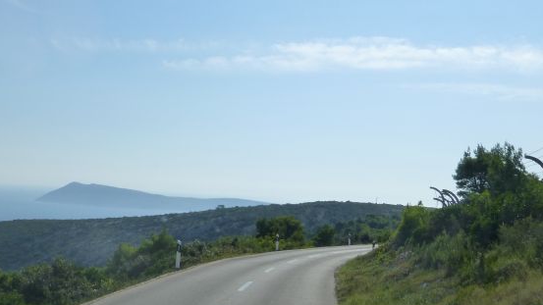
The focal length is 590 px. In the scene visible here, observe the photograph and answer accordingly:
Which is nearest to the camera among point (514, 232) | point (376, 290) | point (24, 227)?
point (514, 232)

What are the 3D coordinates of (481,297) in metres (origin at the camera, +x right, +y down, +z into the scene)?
(3.40, 2.35, 9.39)

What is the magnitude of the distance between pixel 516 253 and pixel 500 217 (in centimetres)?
328

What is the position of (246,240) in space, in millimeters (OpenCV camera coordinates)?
(-1569, 5665, 37467)

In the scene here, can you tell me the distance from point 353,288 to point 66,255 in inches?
1501

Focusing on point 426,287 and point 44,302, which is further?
point 44,302

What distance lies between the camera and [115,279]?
72.5 feet

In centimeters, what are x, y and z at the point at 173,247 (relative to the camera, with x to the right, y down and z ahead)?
(-564, 548, 3368)

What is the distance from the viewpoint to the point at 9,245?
53.8 m

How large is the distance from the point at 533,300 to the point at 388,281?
8.60 metres

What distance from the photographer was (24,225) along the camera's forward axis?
62472 millimetres

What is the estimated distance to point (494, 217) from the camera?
47.4ft

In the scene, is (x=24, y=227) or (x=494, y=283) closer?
(x=494, y=283)

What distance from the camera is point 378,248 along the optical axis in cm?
2784

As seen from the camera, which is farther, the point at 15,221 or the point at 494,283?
the point at 15,221

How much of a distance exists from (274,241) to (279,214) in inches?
1109

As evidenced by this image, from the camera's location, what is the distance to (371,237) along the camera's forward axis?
175 ft

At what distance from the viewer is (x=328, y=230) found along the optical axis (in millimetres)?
48490

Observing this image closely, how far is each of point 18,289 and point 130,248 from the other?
18691 millimetres

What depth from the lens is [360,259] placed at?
26821 millimetres

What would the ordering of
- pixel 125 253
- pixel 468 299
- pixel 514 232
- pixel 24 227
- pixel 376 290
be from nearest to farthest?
pixel 468 299 → pixel 514 232 → pixel 376 290 → pixel 125 253 → pixel 24 227

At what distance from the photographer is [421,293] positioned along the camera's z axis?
1241 centimetres

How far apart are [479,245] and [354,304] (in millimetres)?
3303
